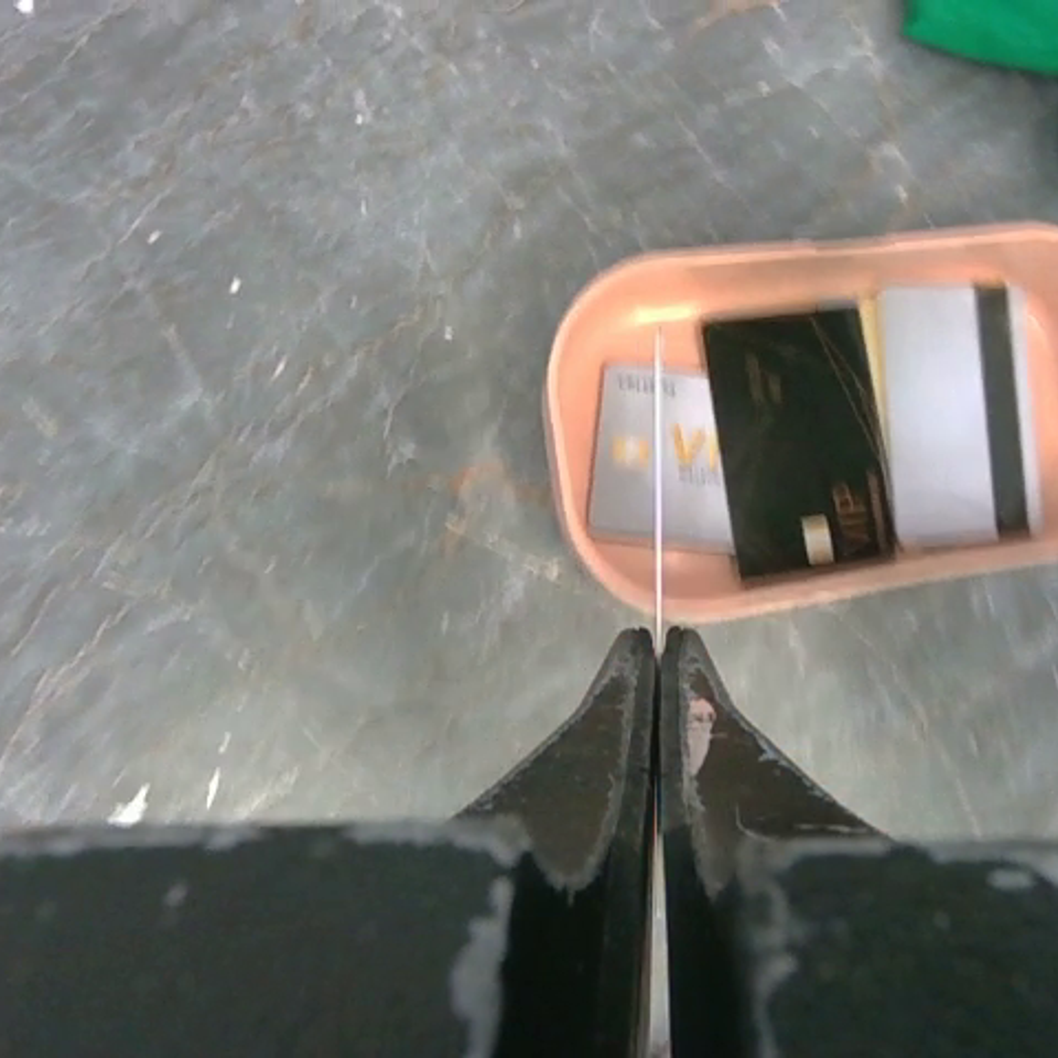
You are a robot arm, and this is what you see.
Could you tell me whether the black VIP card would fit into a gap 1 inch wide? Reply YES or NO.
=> NO.
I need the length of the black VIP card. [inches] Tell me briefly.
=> Measured end to end, the black VIP card is approximately 3.2 inches.
